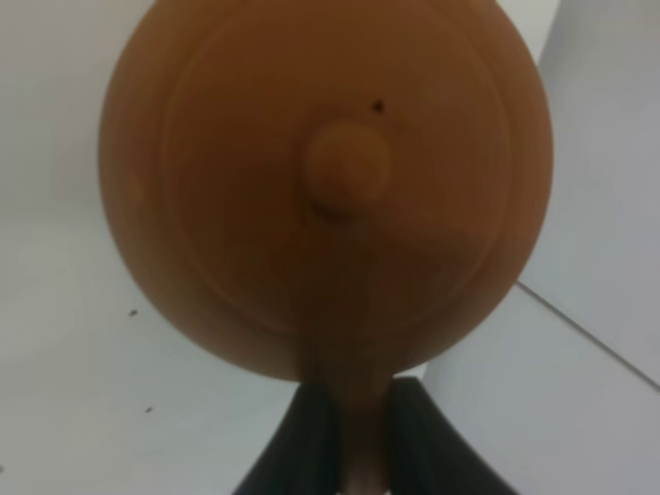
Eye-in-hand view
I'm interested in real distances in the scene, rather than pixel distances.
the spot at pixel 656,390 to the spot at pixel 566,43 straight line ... 19.3 cm
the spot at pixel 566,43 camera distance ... 31.5 cm
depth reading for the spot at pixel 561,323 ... 36.3 cm
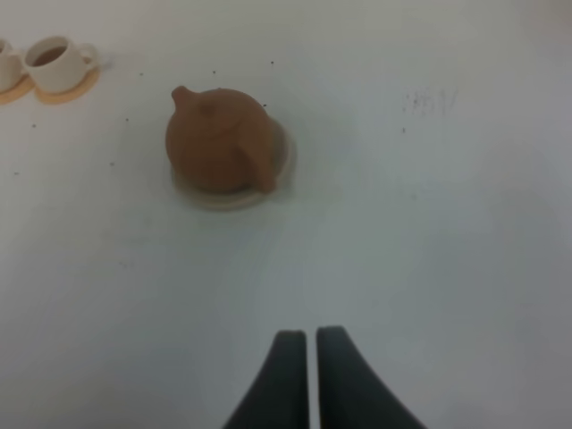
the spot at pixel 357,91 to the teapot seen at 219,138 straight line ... 15.2 cm
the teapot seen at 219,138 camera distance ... 43.0 cm
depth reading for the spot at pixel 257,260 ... 41.1 cm
